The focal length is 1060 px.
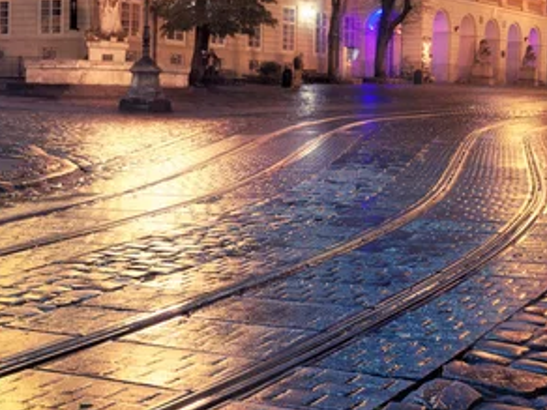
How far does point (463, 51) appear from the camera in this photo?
6421 centimetres

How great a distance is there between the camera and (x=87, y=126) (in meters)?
21.6

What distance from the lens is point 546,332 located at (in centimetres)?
602

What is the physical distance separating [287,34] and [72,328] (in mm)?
49484

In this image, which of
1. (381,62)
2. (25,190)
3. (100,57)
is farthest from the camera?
(381,62)

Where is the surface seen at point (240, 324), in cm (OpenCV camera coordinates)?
(-19, 69, 613)

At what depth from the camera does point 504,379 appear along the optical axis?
512cm

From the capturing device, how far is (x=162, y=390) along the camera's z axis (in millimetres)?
4835

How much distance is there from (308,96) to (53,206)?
26648mm

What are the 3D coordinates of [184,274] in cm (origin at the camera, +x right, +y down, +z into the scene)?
(-64, 50, 763)

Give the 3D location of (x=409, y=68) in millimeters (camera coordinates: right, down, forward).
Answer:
(7683, -7737, 59707)

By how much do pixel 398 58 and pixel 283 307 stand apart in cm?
5560

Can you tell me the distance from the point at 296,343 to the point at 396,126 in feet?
58.5

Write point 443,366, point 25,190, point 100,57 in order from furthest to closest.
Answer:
point 100,57, point 25,190, point 443,366

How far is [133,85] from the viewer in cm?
2682

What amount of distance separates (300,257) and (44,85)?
80.0 ft

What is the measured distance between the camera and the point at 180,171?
14.6m

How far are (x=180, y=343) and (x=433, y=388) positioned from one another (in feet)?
4.78

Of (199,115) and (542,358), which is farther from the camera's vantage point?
(199,115)

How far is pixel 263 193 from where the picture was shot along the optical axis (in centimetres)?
1236

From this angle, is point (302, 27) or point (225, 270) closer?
point (225, 270)

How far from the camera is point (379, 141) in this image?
1934 centimetres

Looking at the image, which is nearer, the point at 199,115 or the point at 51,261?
the point at 51,261
